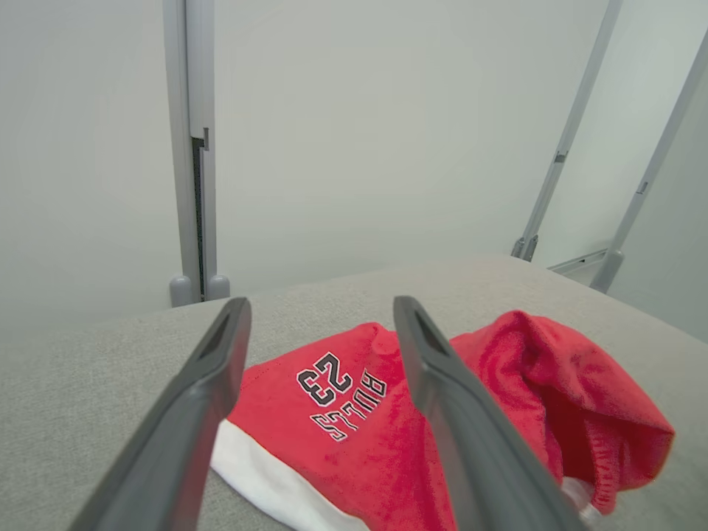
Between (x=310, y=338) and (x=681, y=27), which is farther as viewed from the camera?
(x=681, y=27)

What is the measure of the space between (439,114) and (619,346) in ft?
1.932

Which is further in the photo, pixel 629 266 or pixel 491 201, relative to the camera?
pixel 629 266

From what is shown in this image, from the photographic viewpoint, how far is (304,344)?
1.077 ft

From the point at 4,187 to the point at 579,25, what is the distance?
1231mm

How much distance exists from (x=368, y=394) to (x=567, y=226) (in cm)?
128.5

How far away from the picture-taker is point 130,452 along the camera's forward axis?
0.058 meters

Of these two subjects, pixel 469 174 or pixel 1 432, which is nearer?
pixel 1 432

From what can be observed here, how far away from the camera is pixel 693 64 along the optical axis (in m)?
1.170

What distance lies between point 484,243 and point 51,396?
3.578 feet

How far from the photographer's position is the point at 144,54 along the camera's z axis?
0.493 meters

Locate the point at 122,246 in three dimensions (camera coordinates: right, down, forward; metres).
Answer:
(-0.389, -0.032, 0.580)

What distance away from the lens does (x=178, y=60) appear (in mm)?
519

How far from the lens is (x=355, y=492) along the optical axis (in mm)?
187

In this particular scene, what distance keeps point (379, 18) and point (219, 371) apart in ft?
2.399

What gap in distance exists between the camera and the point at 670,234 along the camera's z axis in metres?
1.156

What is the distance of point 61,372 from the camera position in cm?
26.0

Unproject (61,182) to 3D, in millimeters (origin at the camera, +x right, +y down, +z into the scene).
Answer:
(-426, -122, 496)

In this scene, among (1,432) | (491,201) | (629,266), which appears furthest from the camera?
(629,266)

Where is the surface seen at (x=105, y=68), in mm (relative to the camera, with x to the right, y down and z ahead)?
(-339, -271, 475)

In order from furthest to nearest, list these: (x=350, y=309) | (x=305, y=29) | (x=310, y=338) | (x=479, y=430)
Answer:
1. (x=305, y=29)
2. (x=350, y=309)
3. (x=310, y=338)
4. (x=479, y=430)

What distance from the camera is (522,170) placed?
1.060 metres

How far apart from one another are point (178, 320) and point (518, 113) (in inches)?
37.06
